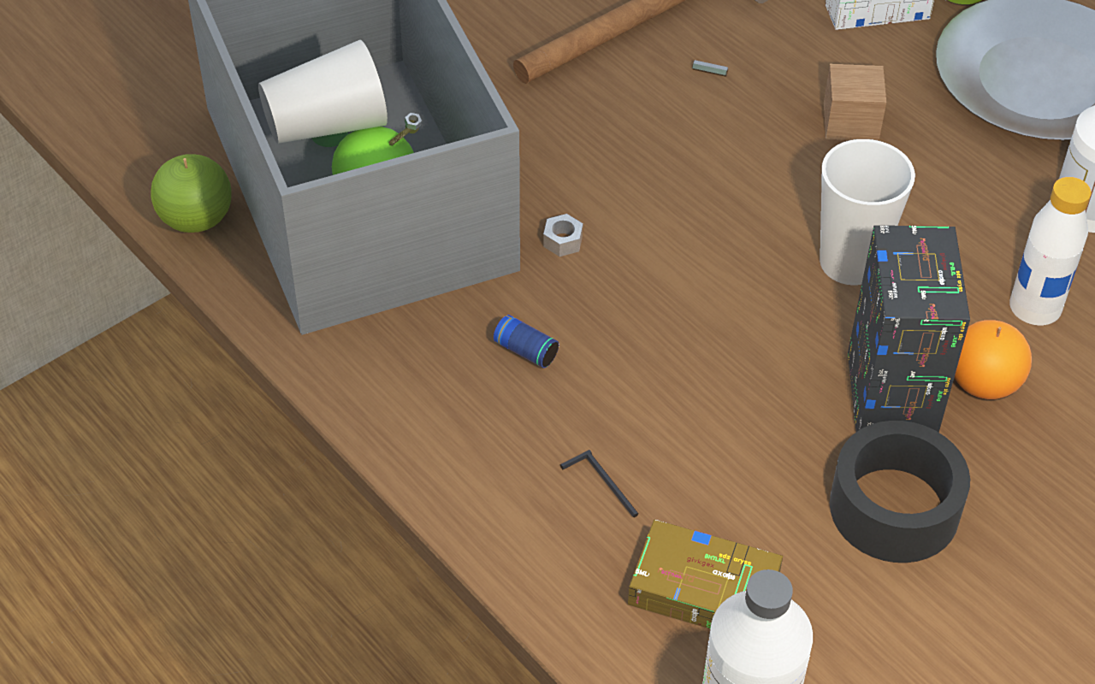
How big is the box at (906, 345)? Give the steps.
Actual span: about 15.8 cm
Edges: (891, 420), (931, 226)
Span in the image = sqrt((931 - 891)^2 + (420 - 226)^2) = 198 px
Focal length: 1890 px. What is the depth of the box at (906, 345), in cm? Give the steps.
Distance = focal length * actual span / span in the image = 1890 * 15.8 / 198 = 150.8 cm
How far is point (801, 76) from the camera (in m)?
1.825
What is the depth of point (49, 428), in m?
2.469
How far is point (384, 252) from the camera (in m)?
1.577
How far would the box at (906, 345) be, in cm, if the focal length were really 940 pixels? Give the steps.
Distance = focal length * actual span / span in the image = 940 * 15.8 / 198 = 75.0 cm
